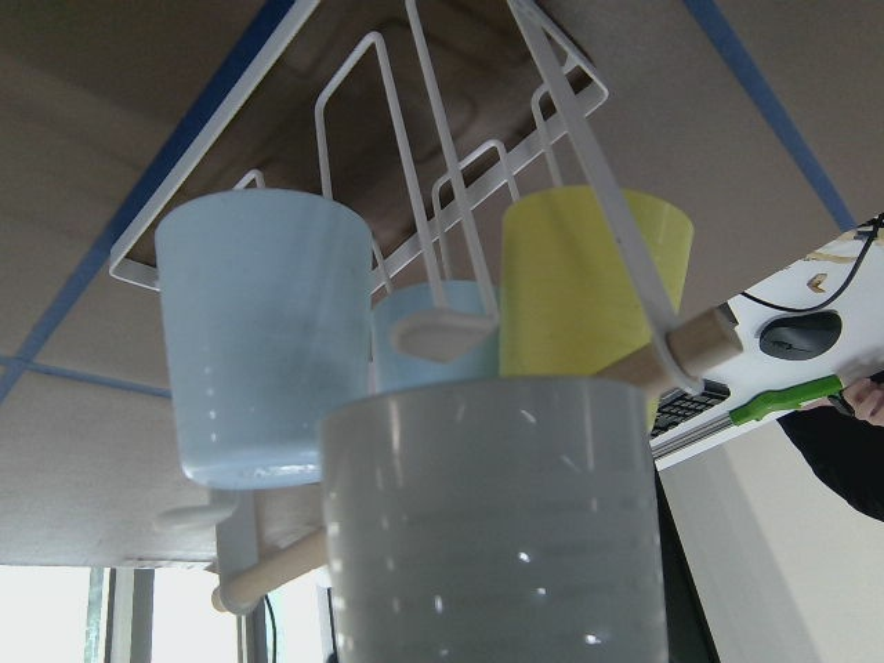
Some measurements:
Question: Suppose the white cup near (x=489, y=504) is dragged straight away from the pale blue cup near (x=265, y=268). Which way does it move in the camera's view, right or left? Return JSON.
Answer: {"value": "right"}

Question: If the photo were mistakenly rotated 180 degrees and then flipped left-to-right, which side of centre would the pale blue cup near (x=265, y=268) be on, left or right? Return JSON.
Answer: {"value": "left"}

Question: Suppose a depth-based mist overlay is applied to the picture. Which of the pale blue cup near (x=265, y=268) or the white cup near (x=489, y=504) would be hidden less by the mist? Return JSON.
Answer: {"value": "the white cup"}

